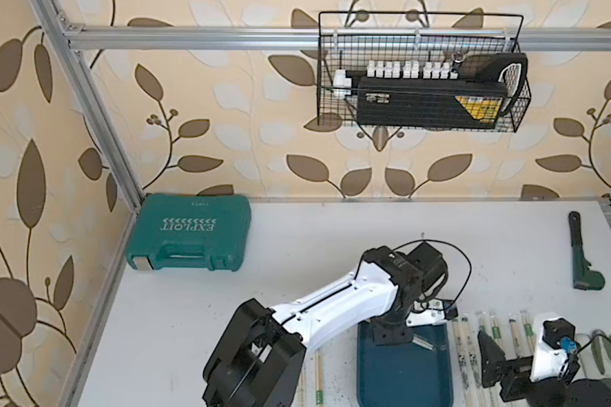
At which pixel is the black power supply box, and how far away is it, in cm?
(383, 102), 85.0 cm
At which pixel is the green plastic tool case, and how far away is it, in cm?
(209, 232), 111.0 cm
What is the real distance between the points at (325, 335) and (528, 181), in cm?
82.2
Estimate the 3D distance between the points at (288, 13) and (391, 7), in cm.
18.6
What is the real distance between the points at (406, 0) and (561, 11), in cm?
28.0
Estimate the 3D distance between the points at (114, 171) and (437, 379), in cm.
84.9
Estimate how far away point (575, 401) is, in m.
0.58
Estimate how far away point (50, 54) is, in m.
0.93
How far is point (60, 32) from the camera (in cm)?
90.9
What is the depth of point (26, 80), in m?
0.86
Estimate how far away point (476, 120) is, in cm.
87.9
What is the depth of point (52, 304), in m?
0.94
